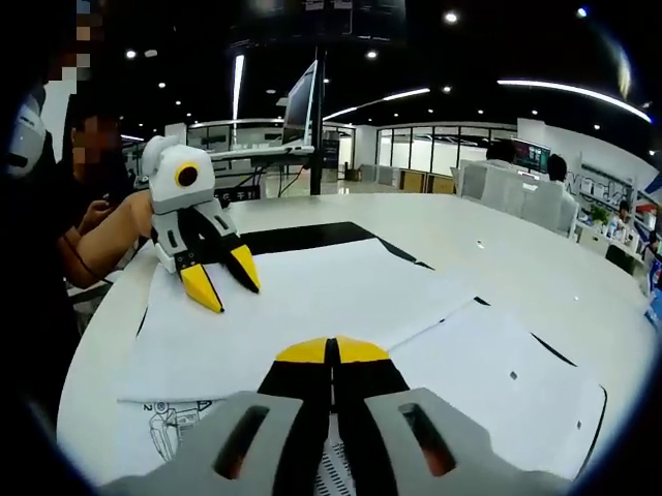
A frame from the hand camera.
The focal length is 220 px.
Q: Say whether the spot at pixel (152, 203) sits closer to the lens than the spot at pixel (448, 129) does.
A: yes
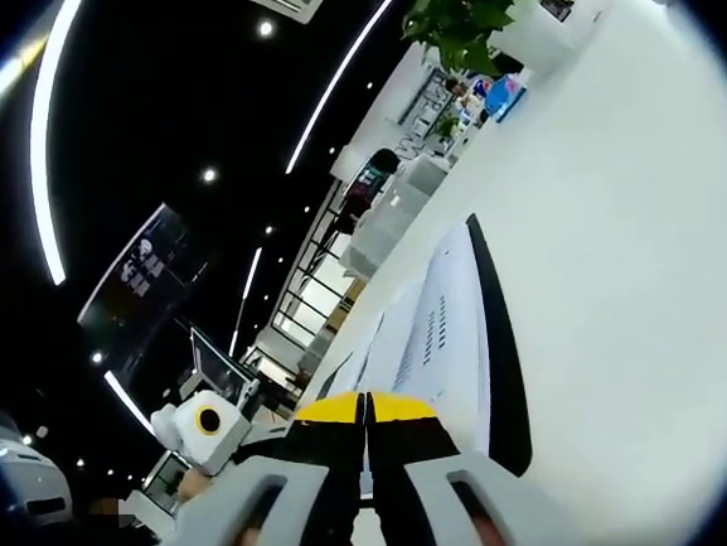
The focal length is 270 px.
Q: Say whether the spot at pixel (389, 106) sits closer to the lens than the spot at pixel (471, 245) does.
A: no
